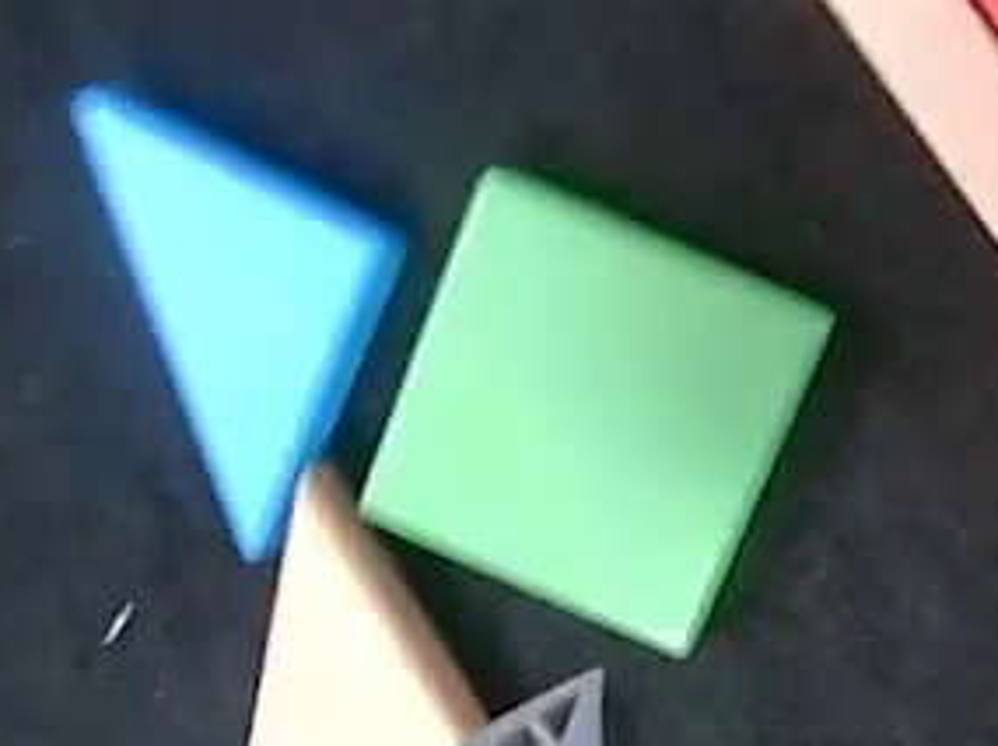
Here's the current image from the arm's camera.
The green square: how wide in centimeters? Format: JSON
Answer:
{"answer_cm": 3.4}
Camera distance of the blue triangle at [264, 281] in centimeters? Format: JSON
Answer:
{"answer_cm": 14.7}
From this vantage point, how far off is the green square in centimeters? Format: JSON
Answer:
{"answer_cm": 14.3}
